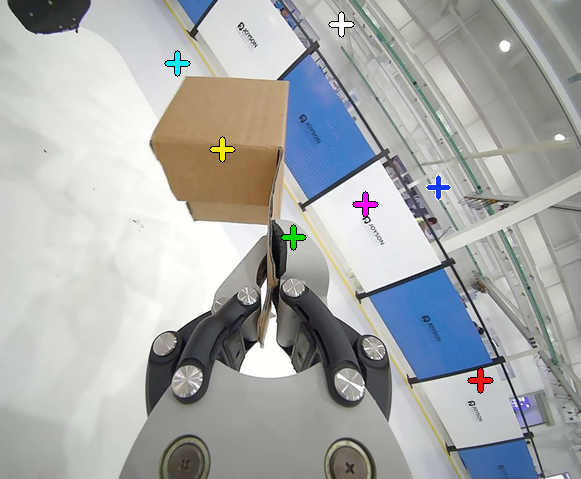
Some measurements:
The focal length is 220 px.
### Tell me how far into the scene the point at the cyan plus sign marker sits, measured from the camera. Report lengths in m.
2.01

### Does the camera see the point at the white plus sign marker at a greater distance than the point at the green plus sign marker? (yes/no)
yes

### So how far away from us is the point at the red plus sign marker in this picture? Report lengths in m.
2.50

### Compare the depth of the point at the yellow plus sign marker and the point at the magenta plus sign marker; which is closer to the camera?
point at the yellow plus sign marker

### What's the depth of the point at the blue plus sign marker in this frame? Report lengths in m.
3.68

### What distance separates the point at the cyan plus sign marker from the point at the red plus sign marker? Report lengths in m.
5.01

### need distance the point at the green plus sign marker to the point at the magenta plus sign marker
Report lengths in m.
2.76

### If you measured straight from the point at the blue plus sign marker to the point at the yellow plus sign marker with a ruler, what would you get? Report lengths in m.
4.68

